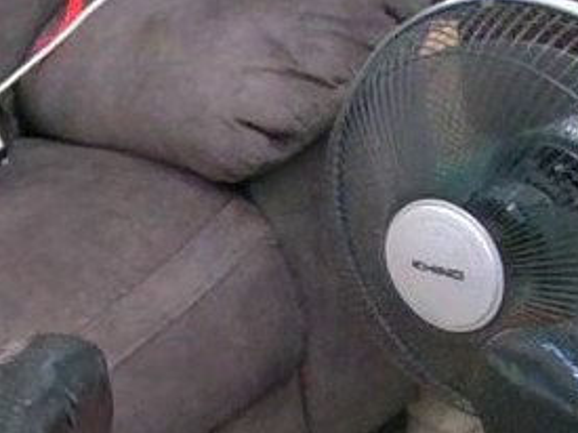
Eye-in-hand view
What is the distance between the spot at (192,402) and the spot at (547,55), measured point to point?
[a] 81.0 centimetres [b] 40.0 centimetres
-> b
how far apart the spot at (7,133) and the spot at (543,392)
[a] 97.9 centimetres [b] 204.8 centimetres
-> a
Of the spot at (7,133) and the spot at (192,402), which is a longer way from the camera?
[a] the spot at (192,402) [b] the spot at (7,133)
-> b
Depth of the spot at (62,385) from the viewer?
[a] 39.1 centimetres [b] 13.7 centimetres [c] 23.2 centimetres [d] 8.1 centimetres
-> d
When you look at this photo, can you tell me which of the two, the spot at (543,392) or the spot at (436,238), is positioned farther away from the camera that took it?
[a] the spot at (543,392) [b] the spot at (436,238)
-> b
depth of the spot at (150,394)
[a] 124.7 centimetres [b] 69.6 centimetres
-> b
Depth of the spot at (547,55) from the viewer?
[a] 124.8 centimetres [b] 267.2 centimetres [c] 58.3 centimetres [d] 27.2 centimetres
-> c
